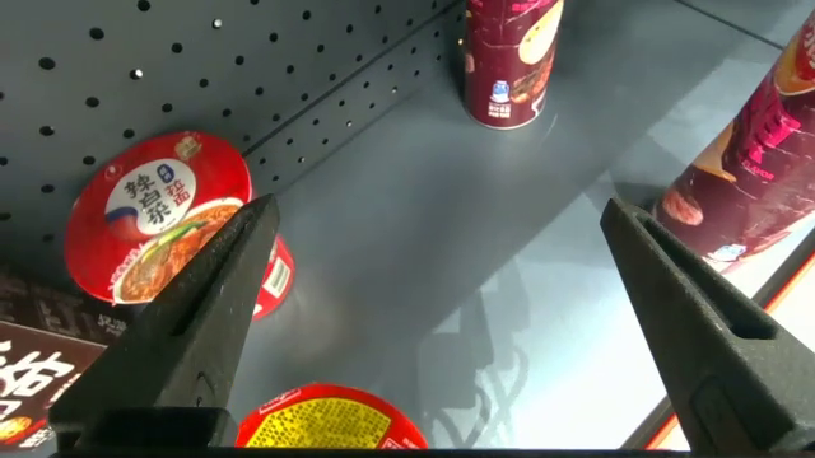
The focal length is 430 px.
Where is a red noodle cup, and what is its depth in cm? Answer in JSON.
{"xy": [157, 202], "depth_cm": 22.1}
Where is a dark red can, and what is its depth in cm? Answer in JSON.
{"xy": [736, 202], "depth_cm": 21.1}
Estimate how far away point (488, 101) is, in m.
0.313
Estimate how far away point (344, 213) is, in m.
0.323
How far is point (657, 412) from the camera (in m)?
0.241
